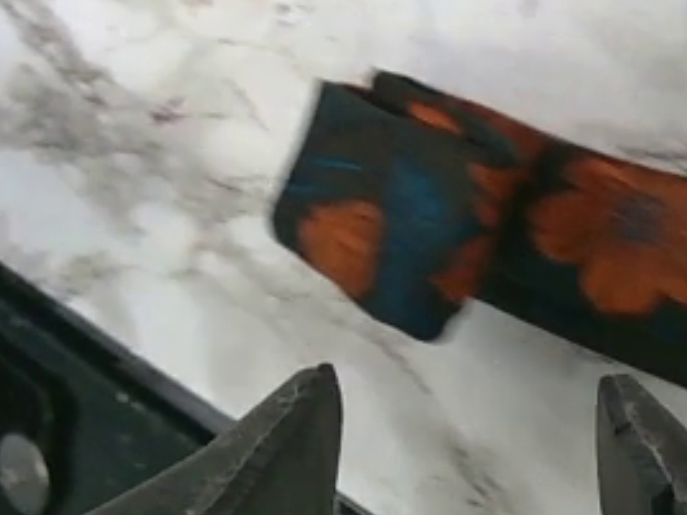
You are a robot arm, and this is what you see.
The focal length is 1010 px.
Assess if the spot at (19, 288) is at a larger distance from the camera than the spot at (265, 190). Answer: yes
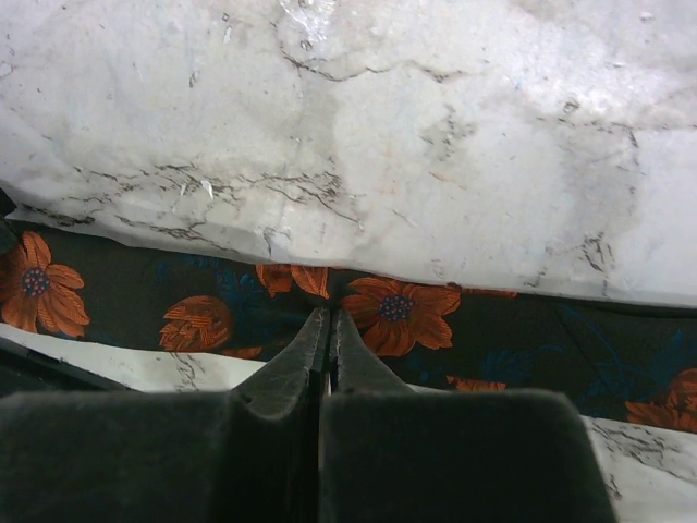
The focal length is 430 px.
Assess if the spot at (246, 274) is at a larger distance from the camera than the spot at (590, 180). Answer: yes
